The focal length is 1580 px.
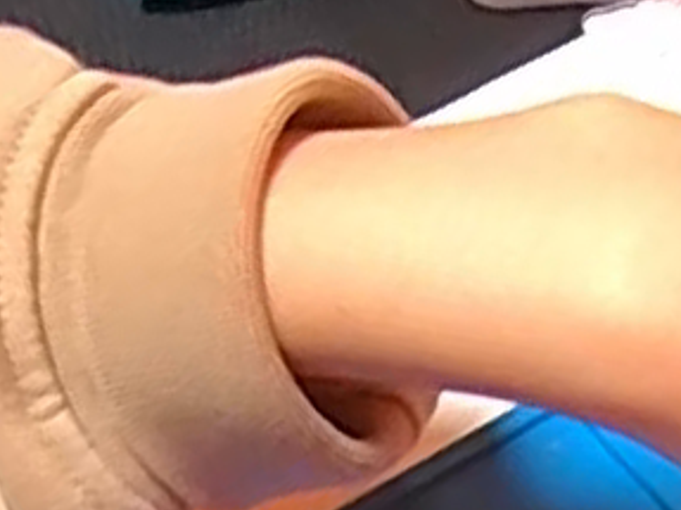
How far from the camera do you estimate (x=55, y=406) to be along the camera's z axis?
0.757ft

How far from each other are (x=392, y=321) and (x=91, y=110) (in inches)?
2.43

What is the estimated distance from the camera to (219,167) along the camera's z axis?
221 millimetres

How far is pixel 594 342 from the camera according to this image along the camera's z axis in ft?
0.647

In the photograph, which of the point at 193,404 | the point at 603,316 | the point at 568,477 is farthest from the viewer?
the point at 568,477

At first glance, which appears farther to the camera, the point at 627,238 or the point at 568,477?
the point at 568,477

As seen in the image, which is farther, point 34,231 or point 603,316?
point 34,231

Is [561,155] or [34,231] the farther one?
[34,231]

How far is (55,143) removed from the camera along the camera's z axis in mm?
234

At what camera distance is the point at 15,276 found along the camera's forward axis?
22.8 cm

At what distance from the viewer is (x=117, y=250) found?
0.734 feet

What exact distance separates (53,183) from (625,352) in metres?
0.088

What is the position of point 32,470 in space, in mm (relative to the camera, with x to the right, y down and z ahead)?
(-44, 31, 229)

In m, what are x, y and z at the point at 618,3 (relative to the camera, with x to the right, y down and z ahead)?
(0.073, -0.066, 0.412)

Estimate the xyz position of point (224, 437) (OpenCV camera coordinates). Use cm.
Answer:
(-1.7, 2.6, 22.8)

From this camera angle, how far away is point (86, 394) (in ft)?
0.759

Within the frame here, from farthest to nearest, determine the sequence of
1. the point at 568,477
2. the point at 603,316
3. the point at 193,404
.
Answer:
1. the point at 568,477
2. the point at 193,404
3. the point at 603,316

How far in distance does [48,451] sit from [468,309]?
2.65 inches

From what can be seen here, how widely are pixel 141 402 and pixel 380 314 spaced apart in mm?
41

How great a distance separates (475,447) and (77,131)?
0.122 meters

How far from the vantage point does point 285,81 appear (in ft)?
0.773

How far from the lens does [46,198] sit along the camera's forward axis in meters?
0.230
